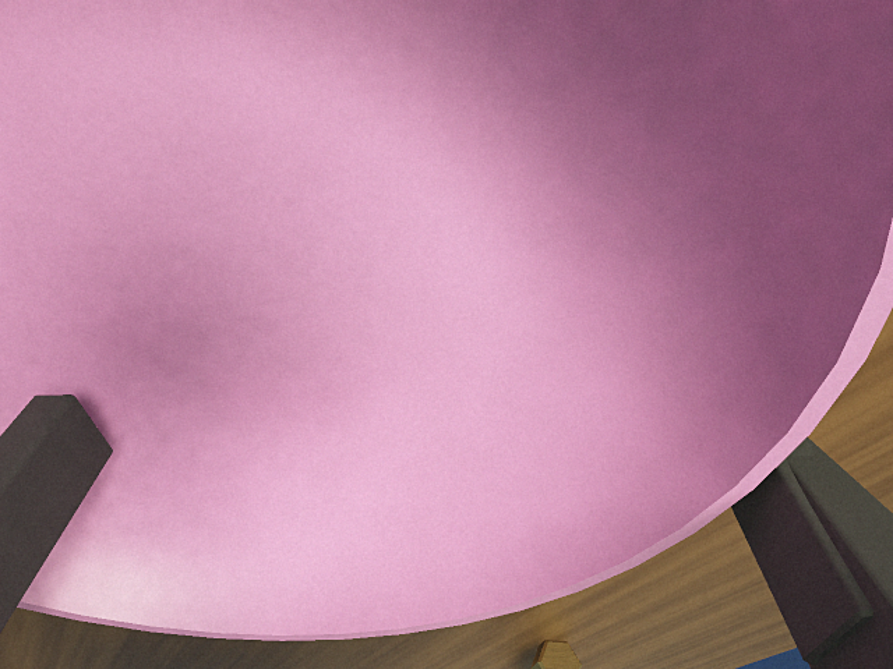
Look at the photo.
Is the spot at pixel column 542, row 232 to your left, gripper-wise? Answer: no
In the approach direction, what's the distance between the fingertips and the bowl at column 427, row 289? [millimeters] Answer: That'd be 9 millimeters.
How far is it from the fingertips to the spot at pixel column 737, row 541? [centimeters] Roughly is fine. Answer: 12 centimeters in a straight line.
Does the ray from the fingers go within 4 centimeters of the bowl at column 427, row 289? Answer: yes
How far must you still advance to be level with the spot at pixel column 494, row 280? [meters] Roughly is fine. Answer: Still 0.01 meters.
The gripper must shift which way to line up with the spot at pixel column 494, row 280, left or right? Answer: It's right for the spot at pixel column 494, row 280.
